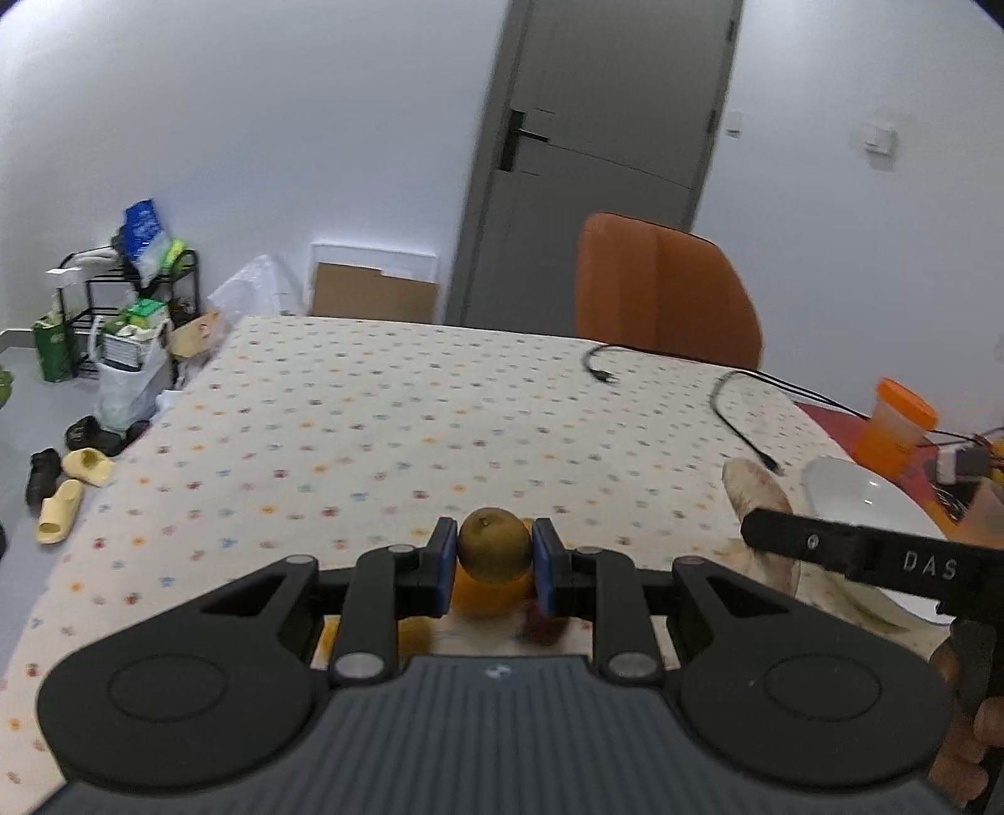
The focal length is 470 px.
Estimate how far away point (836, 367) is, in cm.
96.1
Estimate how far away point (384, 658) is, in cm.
6.2
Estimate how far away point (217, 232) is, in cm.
138.0
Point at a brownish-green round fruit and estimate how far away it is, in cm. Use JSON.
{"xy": [493, 544], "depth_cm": 13.0}
